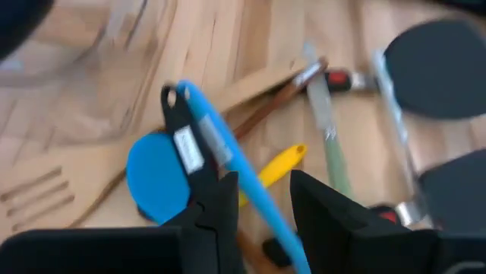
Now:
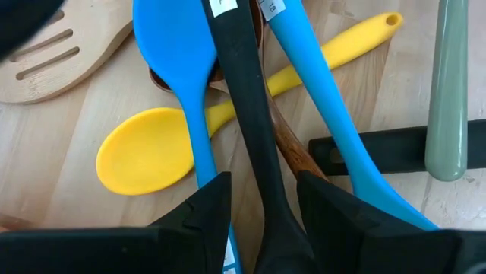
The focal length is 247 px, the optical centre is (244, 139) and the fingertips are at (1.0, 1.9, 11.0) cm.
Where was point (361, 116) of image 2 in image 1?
[291, 218]
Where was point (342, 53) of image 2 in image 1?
[274, 175]
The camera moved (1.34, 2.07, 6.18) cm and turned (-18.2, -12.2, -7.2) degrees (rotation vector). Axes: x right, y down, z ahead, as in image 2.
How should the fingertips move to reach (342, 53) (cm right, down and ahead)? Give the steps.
Same point in image 1: (274, 175)
Lens distortion: small
Corrected for the turn = (274, 175) rotated by (18.2, 12.2, 7.2) degrees = (330, 103)
Parallax in y = 103 − 53 = 50 px
Pixels from centre = 103 − 139 = -36 px
Depth = (focal length × move down − pixels from centre × move ahead) / parallax = (247 × 2.07 − (-36) × 6.18) / 50 = (511.29 − (-222.48)) / 50 = 733.77 / 50 = 14.7 cm
Right of the camera = (x − centre x) × depth / focal length = (342 − 244) × 14.7 / 247 = 5.8 cm
Down from the camera = (y − centre y) × depth / focal length = (53 − 139) × 14.7 / 247 = -5.1 cm
Offset = (right, down, depth) − fingertips = (5.8, -5.1, 14.7) − (1.0, 1.9, 11.0) = (4.8, -7.0, 3.7) cm
Between the fingers? no
